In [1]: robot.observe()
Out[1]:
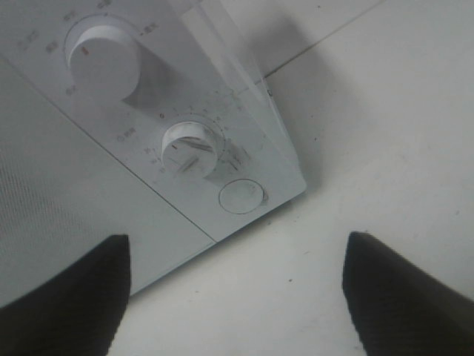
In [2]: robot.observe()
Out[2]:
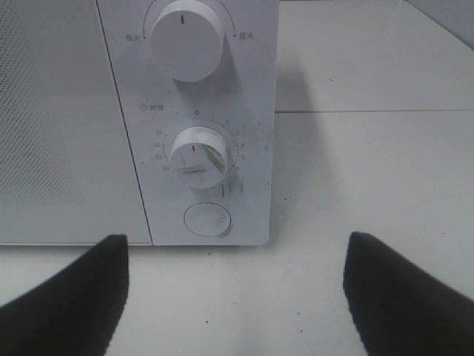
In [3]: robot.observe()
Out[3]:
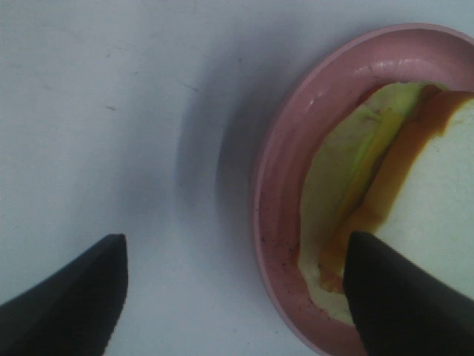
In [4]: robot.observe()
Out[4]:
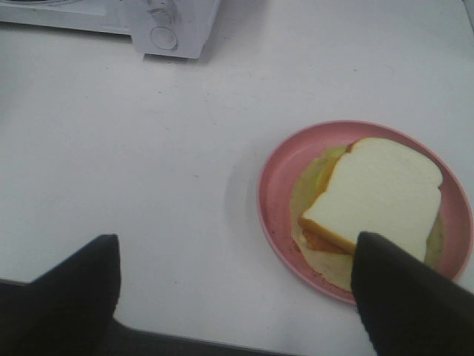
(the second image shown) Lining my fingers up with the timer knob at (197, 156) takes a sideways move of 2 cm left.
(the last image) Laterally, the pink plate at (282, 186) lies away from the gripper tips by 6 cm right.
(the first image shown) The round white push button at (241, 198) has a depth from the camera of 29 cm.
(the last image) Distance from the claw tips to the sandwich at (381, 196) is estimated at 27 cm.
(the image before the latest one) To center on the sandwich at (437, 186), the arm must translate right.
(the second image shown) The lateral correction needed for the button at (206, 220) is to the left.
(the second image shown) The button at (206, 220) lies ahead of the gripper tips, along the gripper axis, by 15 cm.
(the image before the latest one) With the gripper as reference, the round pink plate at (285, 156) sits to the right.
